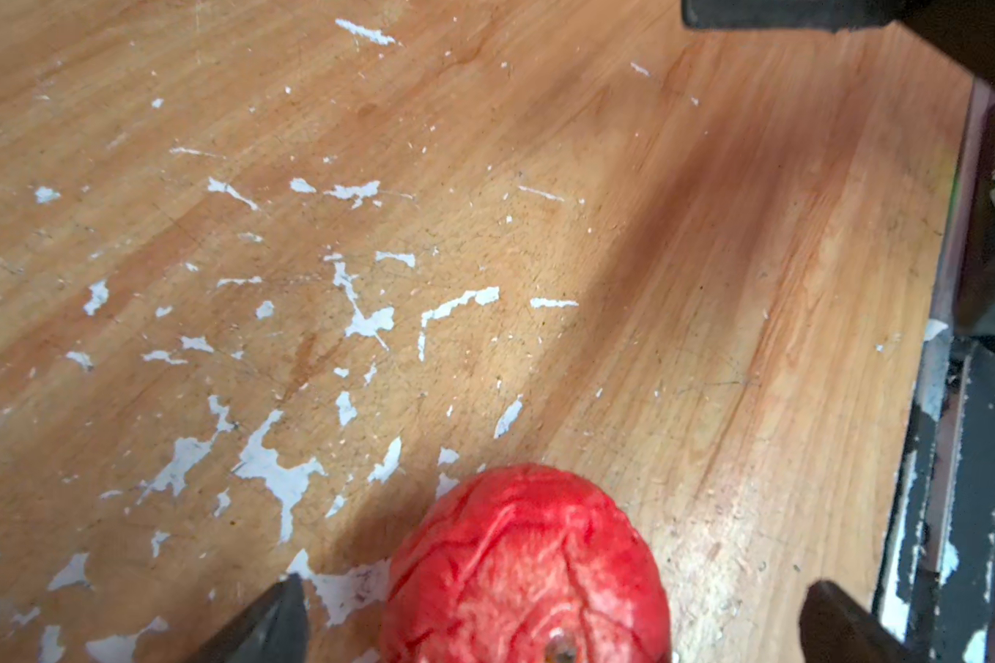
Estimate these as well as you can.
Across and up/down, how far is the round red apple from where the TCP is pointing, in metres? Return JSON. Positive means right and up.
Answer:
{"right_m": -0.006, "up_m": 0.000}
